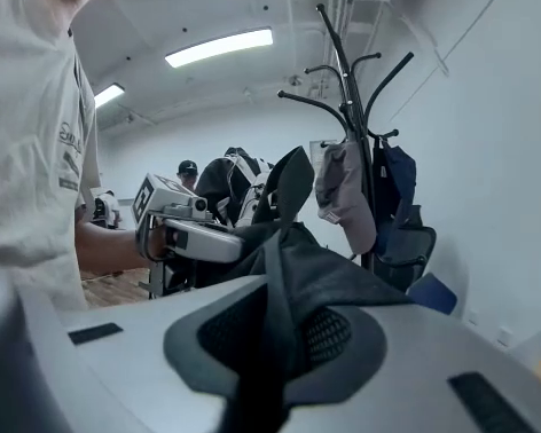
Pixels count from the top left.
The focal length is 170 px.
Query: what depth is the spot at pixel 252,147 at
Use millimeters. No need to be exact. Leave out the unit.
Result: 2721
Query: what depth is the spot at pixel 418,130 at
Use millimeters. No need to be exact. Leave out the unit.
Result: 1117
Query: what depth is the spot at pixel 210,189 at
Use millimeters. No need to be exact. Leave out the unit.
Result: 773
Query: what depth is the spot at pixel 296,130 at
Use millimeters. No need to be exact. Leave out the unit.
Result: 2590
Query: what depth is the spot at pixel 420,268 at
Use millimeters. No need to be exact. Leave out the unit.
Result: 907
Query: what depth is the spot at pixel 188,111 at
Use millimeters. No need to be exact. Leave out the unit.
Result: 2810
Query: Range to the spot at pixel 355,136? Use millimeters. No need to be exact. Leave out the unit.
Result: 373
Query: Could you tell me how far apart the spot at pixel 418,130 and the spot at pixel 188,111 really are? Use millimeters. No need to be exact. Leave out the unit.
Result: 3619
